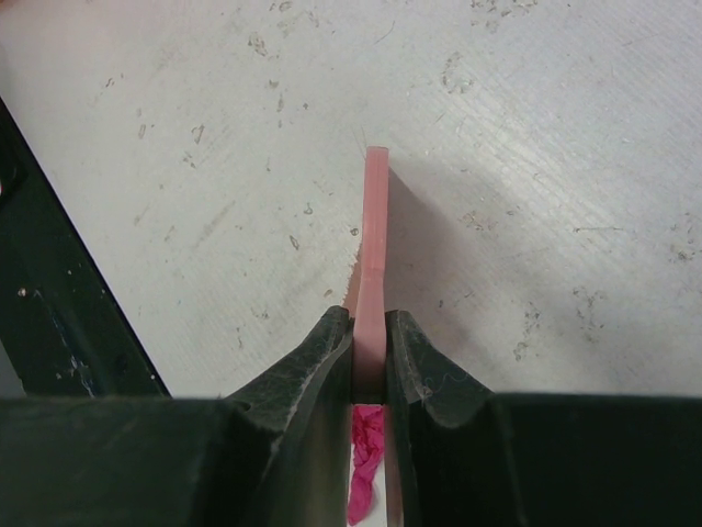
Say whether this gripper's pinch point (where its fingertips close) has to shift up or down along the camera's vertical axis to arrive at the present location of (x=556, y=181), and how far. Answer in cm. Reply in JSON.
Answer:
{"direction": "up", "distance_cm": 6.2}

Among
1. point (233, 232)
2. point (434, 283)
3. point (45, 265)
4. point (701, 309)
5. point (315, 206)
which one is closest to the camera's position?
point (701, 309)

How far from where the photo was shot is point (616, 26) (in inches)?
9.46

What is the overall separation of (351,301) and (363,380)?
17.8 cm

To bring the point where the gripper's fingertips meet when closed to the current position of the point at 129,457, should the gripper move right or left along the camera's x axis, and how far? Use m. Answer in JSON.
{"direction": "left", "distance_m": 0.019}

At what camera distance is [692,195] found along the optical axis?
8.76 inches

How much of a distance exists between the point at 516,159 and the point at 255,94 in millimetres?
191

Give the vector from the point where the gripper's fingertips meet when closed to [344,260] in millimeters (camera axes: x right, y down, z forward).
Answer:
(-9, -20, 157)

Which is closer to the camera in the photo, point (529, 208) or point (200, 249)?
point (529, 208)

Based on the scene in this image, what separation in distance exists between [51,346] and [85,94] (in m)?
0.222

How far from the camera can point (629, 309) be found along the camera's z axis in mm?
233

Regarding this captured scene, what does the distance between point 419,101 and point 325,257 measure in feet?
0.374

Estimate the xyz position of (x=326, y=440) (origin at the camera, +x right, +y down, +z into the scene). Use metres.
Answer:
(-0.004, 0.027, 0.073)

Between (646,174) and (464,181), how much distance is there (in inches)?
3.69

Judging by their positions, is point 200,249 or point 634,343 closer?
point 634,343

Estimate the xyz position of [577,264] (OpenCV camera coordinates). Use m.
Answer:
(0.120, 0.000, 0.245)

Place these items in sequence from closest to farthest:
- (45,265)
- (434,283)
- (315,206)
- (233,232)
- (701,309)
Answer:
(701,309) → (434,283) → (315,206) → (233,232) → (45,265)

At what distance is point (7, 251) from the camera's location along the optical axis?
461mm

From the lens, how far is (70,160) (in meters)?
0.430

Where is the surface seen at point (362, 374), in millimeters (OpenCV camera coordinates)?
(3, 29, 125)

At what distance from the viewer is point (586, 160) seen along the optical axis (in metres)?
0.245

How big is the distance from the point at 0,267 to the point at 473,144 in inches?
17.77

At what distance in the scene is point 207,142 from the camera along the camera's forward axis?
0.361 meters

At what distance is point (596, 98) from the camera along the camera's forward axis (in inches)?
9.60

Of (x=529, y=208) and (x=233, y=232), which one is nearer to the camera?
(x=529, y=208)

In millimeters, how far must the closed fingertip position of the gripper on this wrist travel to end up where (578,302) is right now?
149

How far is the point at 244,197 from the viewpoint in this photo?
34.4 cm
